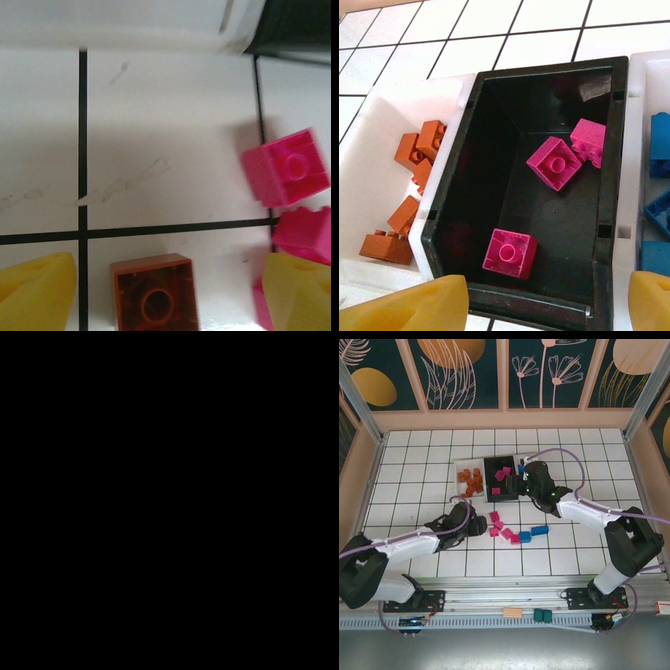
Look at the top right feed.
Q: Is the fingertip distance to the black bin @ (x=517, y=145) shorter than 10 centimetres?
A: No
